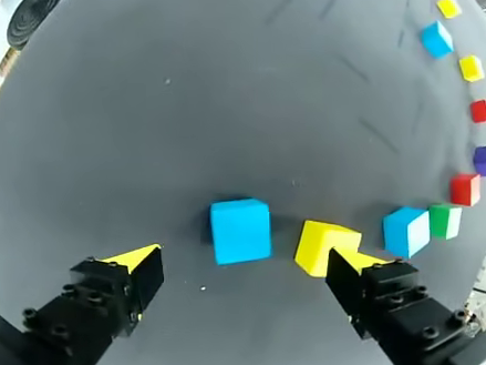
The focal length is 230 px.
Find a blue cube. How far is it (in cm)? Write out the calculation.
Pixel: (239, 222)
Endpoints: (213, 234), (269, 228)
Apparent size = sqrt((269 - 213)^2 + (234 - 228)^2) = 56 px
Real size ≈ 2.9 cm
Depth = focal length * real size / apparent size = 230 * 2.9 / 56 = 11.9 cm
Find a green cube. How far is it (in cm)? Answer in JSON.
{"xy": [441, 213], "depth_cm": 15.9}
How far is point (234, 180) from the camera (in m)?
0.147
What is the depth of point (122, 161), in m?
0.135
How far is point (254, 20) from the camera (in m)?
0.154
